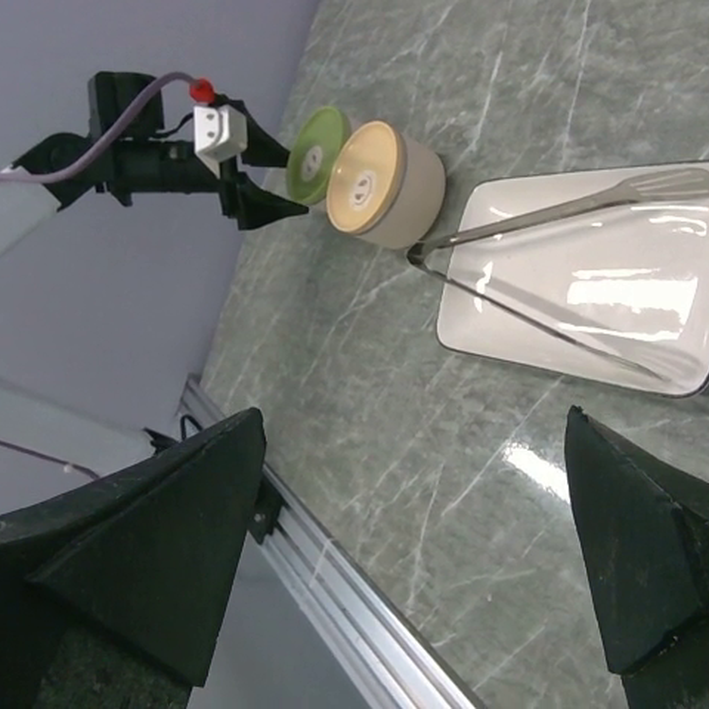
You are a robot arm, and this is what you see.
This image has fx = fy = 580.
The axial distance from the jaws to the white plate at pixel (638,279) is 217 mm.
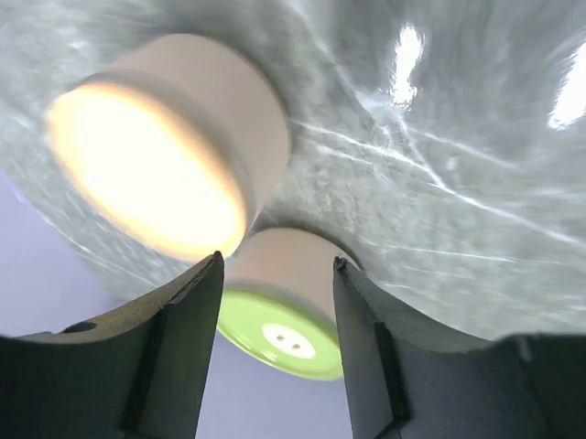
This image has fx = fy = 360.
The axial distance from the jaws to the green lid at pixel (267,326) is 29 mm.
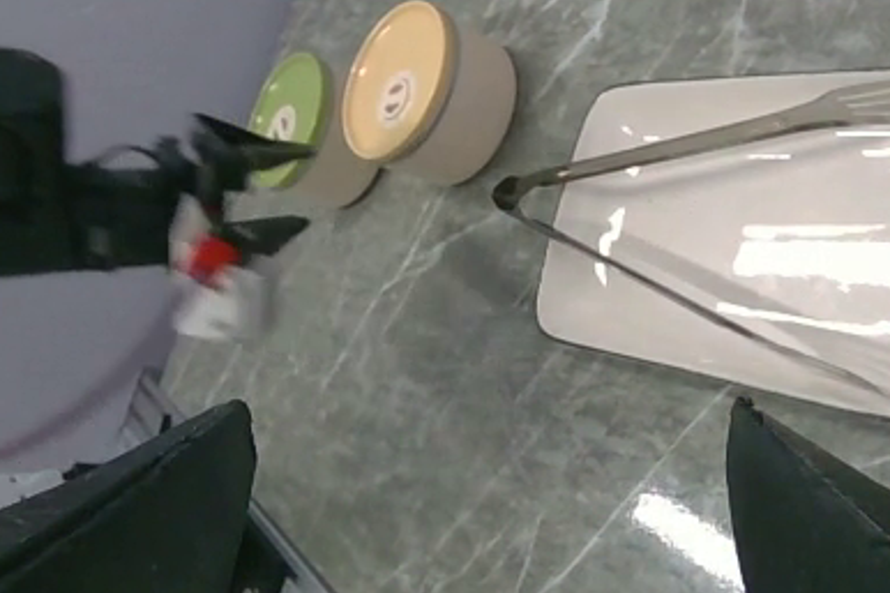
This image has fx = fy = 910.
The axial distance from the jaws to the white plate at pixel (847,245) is 210 mm.
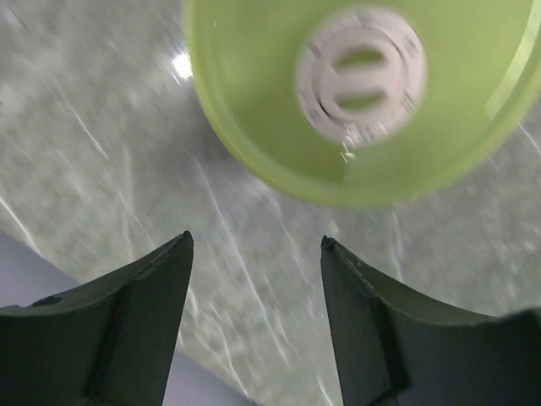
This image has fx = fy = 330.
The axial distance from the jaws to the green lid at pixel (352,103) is 18 mm.
